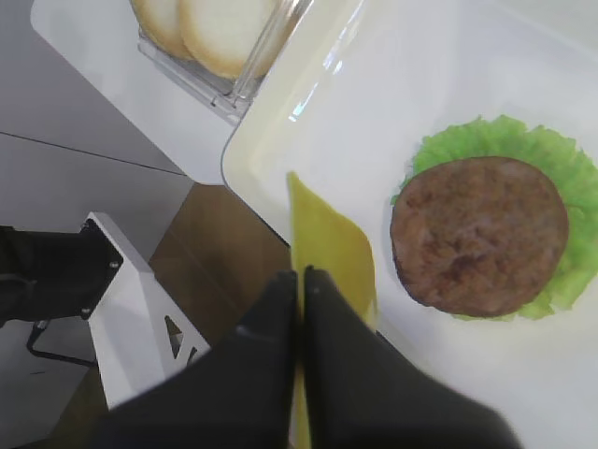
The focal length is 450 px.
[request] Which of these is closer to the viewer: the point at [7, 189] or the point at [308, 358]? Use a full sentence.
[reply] The point at [7, 189] and the point at [308, 358] differ in depth, and the closer of them is the point at [308, 358].
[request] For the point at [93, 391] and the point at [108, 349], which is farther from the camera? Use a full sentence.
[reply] When the point at [93, 391] and the point at [108, 349] are compared by camera distance, the farther is the point at [93, 391].
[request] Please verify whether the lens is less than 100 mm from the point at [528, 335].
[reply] No
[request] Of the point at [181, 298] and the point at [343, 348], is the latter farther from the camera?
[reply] No
